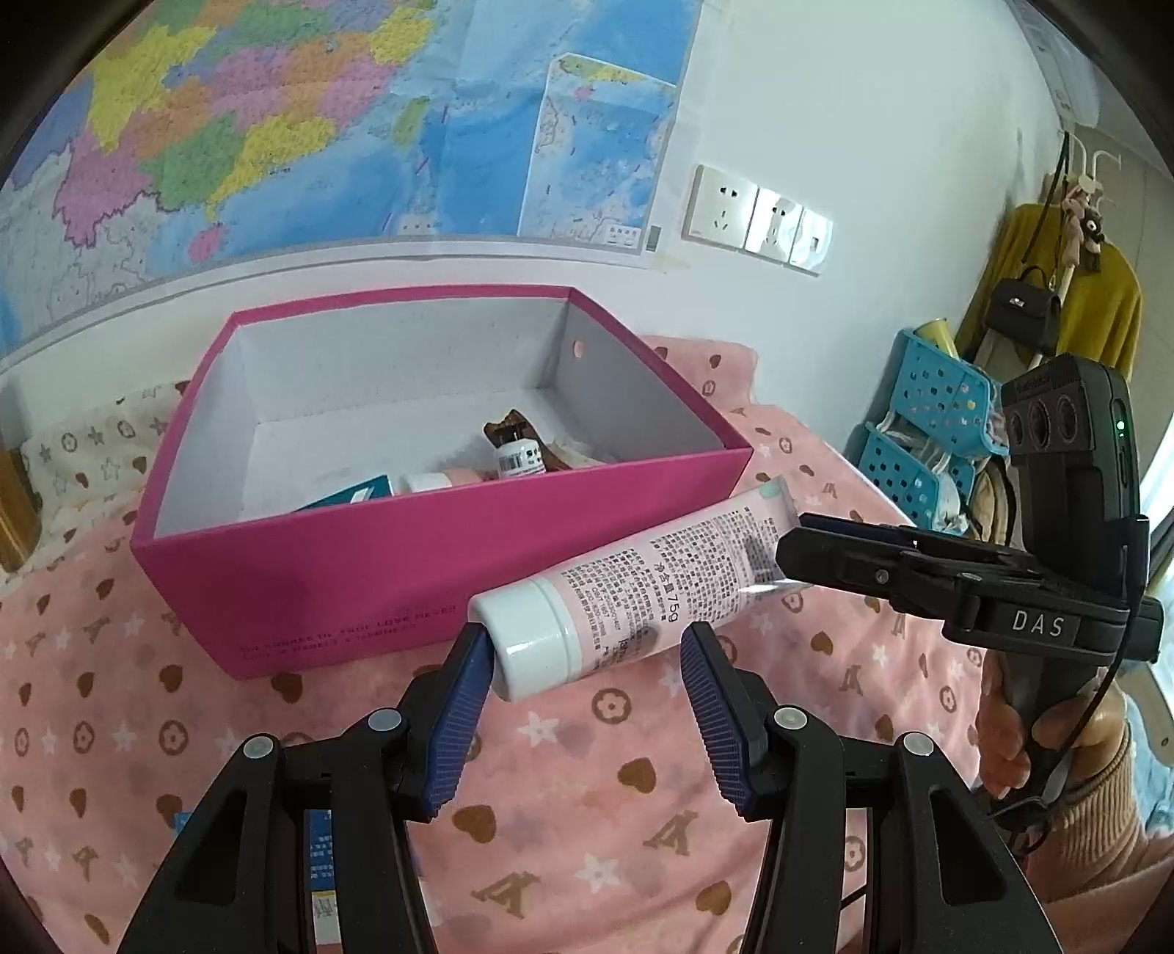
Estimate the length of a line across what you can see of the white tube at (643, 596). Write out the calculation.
Physical span: about 3.7 cm
Opposite edges: (622, 540), (664, 648)
Span in the image = sqrt((664 - 622)^2 + (648 - 540)^2) = 116 px
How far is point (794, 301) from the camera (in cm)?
52.1
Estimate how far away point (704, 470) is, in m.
0.216
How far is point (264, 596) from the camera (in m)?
0.147
